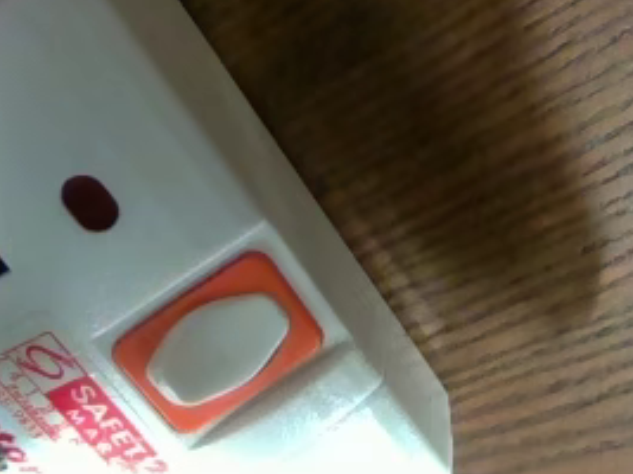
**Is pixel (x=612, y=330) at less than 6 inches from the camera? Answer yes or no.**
yes

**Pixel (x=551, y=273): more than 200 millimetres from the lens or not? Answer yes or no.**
no

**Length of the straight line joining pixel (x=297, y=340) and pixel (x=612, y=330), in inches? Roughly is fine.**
2 inches

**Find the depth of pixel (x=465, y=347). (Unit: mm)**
119 millimetres

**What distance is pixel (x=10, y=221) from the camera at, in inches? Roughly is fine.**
3 inches

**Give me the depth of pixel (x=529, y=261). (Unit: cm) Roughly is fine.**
11 centimetres

